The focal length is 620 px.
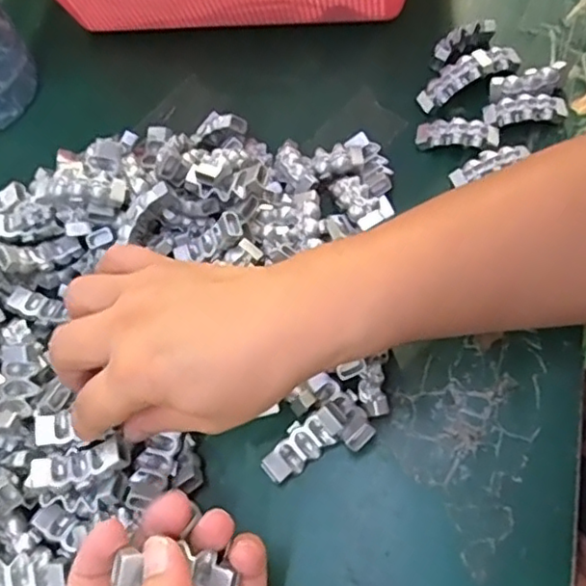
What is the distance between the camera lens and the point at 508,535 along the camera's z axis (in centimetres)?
28.7

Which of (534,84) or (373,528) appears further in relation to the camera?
(534,84)

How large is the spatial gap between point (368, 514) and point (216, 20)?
0.348m

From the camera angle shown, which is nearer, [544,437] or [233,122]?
[544,437]

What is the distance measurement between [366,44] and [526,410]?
10.87 inches

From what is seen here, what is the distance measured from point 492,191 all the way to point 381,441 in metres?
0.134

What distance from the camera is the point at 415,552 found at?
11.46 inches

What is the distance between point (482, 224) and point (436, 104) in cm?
15.3

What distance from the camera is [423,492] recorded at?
0.302 meters

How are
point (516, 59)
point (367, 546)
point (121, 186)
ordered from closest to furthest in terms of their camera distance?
point (367, 546), point (121, 186), point (516, 59)

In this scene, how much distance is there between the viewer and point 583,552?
0.943ft

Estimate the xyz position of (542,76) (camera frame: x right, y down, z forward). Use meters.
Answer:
(0.153, -0.133, 0.382)

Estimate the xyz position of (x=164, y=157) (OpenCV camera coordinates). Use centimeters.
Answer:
(-7.4, -7.8, 35.9)

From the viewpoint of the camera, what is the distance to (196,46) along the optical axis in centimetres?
45.8

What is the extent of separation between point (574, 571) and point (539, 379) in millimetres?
89

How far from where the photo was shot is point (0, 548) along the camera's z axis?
0.298m

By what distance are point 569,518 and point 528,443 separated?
3.7 centimetres

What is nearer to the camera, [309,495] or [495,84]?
[309,495]

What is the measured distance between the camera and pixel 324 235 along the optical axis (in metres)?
0.348

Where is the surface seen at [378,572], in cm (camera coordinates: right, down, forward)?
(4.0, 13.0, 29.0)

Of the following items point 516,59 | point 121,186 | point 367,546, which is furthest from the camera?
point 516,59

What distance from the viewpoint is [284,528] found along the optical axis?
0.987 ft

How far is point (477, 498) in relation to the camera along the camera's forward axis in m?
0.296
